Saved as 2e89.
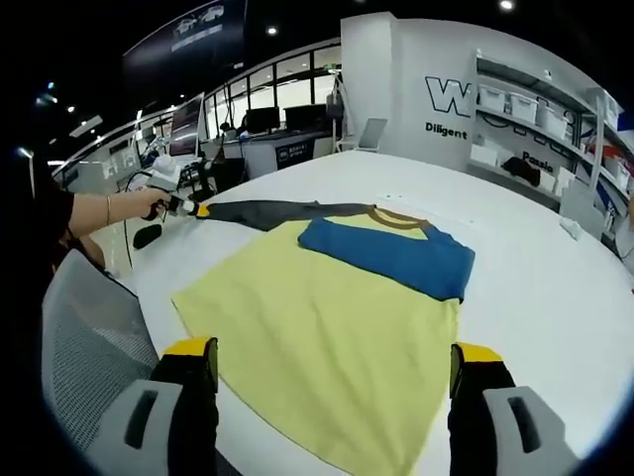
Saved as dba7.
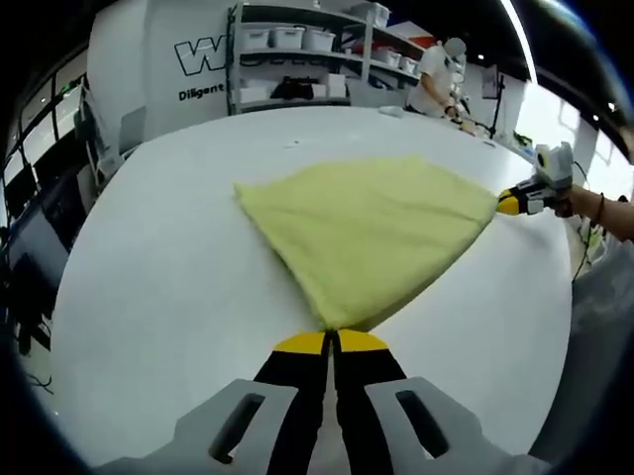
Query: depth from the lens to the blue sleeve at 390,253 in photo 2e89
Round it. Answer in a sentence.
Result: It's 33 cm away.
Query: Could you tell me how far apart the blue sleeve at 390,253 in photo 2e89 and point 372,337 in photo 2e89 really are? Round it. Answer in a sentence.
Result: My estimate is 15 cm.
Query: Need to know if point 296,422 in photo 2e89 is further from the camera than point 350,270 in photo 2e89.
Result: No.
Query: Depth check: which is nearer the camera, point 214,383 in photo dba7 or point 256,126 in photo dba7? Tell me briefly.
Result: Should be point 214,383 in photo dba7.
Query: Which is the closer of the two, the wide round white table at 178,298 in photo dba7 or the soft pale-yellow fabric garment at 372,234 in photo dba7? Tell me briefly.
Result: Going with the wide round white table.
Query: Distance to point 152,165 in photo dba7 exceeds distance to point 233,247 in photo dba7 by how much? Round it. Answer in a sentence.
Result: That's about 17 cm.
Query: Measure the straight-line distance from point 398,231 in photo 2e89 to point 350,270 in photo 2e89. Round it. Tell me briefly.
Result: About 14 cm.
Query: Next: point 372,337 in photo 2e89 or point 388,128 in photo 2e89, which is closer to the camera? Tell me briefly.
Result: Looks like point 372,337 in photo 2e89.
